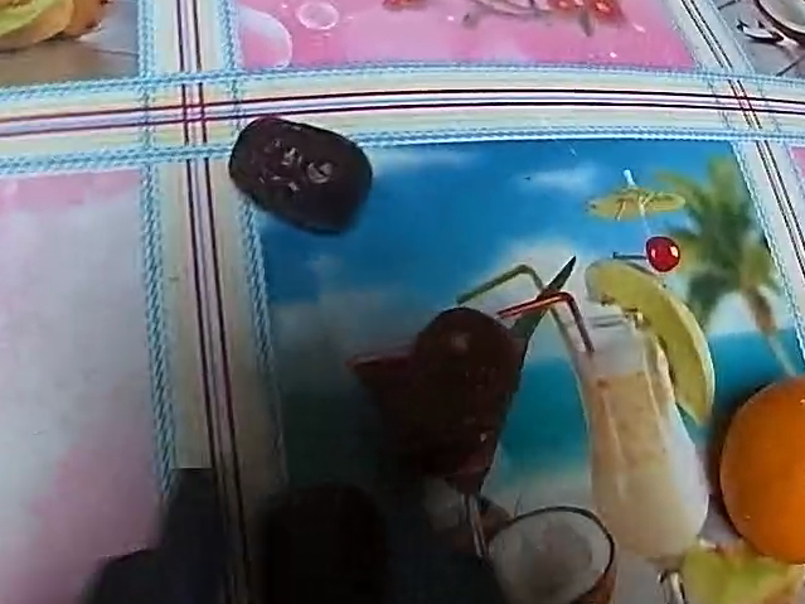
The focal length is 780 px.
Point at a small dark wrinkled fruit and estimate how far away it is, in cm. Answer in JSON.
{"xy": [315, 179], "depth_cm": 14.2}
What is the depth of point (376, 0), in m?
0.18
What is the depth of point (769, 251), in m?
0.16
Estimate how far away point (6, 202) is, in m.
0.15
